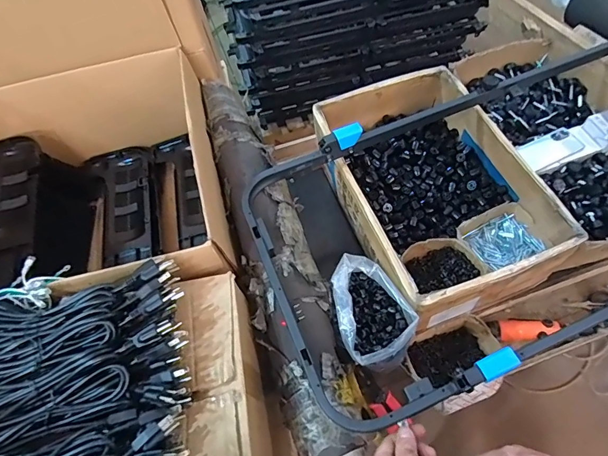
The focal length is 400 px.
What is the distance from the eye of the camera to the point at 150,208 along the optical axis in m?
0.989

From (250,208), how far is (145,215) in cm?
36.9

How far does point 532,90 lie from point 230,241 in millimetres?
870

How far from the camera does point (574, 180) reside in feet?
2.856

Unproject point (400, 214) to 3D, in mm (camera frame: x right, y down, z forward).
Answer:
(218, -31, 894)

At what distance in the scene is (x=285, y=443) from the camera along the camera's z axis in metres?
0.728

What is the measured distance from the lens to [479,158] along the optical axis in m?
0.916

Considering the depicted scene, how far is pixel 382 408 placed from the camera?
29.20 inches

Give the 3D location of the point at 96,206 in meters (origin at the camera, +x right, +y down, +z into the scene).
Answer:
(-0.521, -0.055, 1.046)

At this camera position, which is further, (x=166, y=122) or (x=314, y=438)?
(x=166, y=122)

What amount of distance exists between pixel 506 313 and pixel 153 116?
96.9cm

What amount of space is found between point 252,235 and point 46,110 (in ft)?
2.180

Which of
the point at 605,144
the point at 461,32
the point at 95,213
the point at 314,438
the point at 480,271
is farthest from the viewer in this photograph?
the point at 461,32

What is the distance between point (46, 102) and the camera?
981 mm

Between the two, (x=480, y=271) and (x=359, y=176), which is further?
(x=359, y=176)

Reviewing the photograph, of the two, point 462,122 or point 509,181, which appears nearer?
point 509,181

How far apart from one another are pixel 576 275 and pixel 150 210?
38.15 inches

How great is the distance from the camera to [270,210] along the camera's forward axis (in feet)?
2.505

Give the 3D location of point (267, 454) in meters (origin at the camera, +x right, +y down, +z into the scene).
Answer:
(-0.054, 0.338, 0.602)

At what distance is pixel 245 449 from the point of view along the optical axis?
52.1cm

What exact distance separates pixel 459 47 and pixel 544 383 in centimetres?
150.8

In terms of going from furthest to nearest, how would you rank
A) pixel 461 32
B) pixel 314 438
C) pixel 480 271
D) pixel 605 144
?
pixel 461 32 → pixel 605 144 → pixel 480 271 → pixel 314 438

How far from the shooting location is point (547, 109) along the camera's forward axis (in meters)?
1.014
